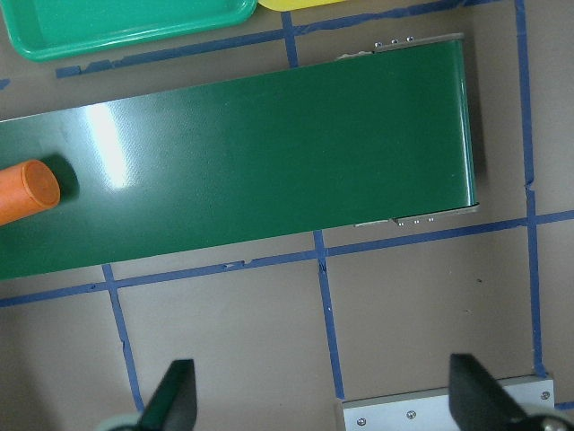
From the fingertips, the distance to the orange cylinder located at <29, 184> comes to 12.9in.
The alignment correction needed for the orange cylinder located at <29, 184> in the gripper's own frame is 9.5in left and 2.4in up.
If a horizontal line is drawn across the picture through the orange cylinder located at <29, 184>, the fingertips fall below it.
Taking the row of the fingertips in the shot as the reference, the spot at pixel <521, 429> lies below it.
